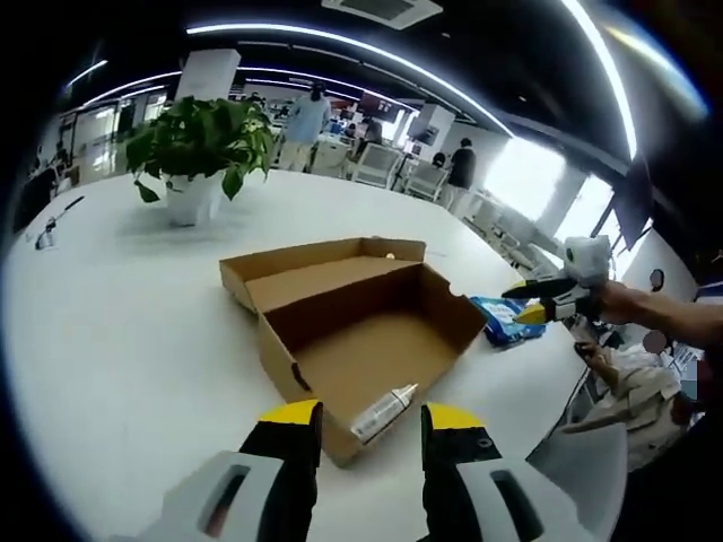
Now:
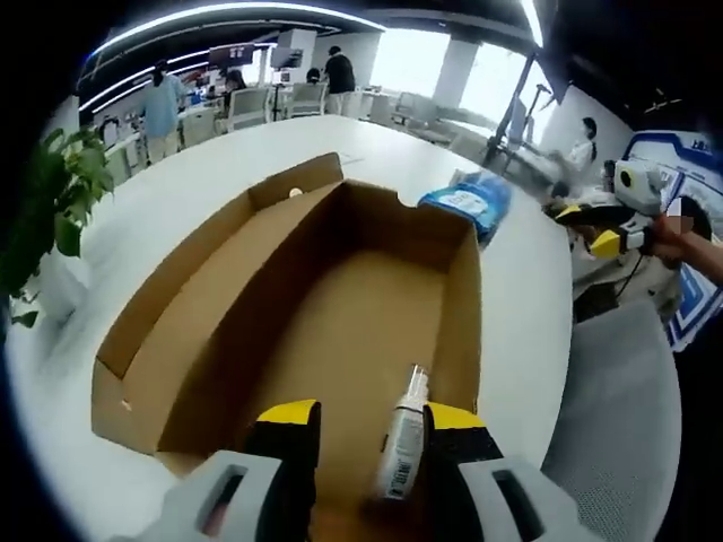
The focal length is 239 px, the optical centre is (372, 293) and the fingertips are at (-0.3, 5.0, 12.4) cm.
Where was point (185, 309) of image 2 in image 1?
[288, 281]
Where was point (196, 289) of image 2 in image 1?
[298, 275]
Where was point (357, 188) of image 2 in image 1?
[428, 271]
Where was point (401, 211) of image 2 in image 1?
[446, 296]
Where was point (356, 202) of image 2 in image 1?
[423, 280]
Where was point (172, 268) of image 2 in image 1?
[288, 255]
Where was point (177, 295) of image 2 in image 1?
[285, 272]
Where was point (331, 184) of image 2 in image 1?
[413, 261]
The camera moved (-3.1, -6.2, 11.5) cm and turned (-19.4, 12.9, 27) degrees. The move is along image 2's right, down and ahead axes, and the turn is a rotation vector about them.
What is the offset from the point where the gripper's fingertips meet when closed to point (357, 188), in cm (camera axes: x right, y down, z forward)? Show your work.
Same point in image 1: (428, 271)
Lens distortion: too large to triangulate
Depth by eye ≈ 24.3 cm
Right of the camera ≈ -1.6 cm
Down from the camera ≈ -11.6 cm
Offset = (right, down, depth) - fingertips = (-1.6, -11.6, 24.3) - (-0.3, 5.0, 12.4) = (-1.3, -16.6, 11.9) cm
Between the fingers? no
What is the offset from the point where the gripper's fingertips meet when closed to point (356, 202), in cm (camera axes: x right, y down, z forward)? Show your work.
Same point in image 1: (423, 280)
Lens distortion: too large to triangulate
Depth by eye ≈ 25.6 cm
Right of the camera ≈ -1.8 cm
Down from the camera ≈ -10.3 cm
Offset = (right, down, depth) - fingertips = (-1.8, -10.3, 25.6) - (-0.3, 5.0, 12.4) = (-1.5, -15.3, 13.2) cm
Between the fingers? no
